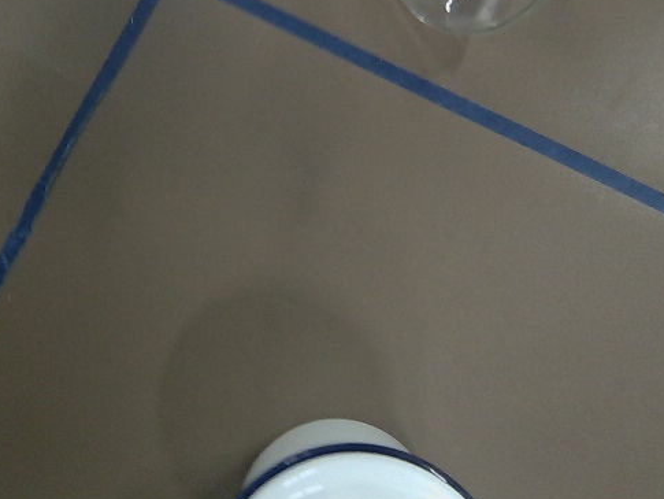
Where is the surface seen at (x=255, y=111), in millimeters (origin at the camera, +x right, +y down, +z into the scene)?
(-41, -74, 337)

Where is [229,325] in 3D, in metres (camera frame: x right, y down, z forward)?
(-0.053, 0.039, 0.326)

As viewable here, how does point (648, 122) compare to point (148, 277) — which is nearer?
point (148, 277)

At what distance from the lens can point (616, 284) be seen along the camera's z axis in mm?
339

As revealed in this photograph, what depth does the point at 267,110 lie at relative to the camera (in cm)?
33.7

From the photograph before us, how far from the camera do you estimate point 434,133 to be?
0.342 metres

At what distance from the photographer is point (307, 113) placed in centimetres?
33.9

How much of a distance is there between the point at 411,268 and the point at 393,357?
0.153 ft

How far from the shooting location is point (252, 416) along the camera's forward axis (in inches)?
12.68

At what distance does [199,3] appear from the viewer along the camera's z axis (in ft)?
1.119

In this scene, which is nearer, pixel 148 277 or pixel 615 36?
pixel 148 277

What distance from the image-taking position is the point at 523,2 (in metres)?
0.351

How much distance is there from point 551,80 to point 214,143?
0.607 feet

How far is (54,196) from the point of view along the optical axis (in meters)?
0.326

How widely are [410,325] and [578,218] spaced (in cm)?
10.6

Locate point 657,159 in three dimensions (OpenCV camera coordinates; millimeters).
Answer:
(173, -48, 347)

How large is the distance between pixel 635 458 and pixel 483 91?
0.666 ft

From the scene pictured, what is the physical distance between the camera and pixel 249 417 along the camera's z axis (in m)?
0.322

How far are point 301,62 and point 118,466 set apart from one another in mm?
229

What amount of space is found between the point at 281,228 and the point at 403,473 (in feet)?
0.477
